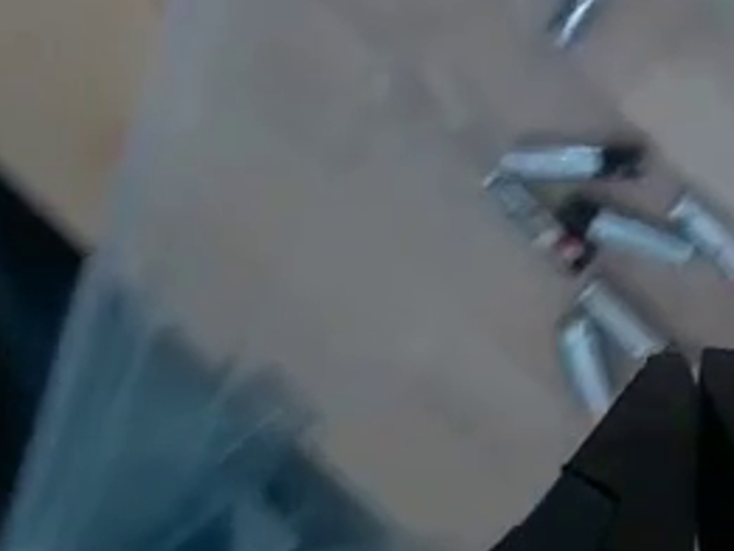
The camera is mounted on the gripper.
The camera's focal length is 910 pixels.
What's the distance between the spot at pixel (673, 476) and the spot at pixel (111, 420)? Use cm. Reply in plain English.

Straight-line distance, the spot at pixel (673, 476) to the spot at pixel (111, 420): 39.0 centimeters.

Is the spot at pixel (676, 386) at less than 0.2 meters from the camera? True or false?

True

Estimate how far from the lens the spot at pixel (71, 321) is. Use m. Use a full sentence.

The distance from the camera to the spot at pixel (71, 321) is 0.419 meters.

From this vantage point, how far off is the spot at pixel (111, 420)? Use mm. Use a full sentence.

The spot at pixel (111, 420) has a depth from the camera of 434 millimeters.

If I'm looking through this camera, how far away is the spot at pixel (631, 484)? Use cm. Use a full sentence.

In camera coordinates, the spot at pixel (631, 484) has a depth of 6.8 centimeters.

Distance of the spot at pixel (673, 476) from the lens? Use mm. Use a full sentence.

The camera is separated from the spot at pixel (673, 476) by 69 millimeters.

